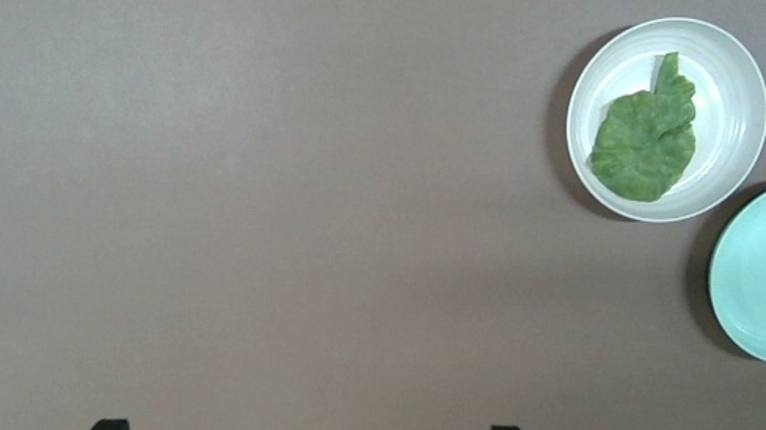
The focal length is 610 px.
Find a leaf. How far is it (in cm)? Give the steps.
Position in the image: (645, 140)
Edge pixels: (603, 183), (694, 92)
Span in the image = sqrt((694 - 603)^2 + (183 - 92)^2) = 129 px
Physical span: about 12.3 cm
Distance from the camera = focal length * physical span / span in the image = 610 * 12.3 / 129 = 58.2 cm
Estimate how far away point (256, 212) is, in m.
0.629
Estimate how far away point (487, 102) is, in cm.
61.2
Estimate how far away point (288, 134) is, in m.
0.616
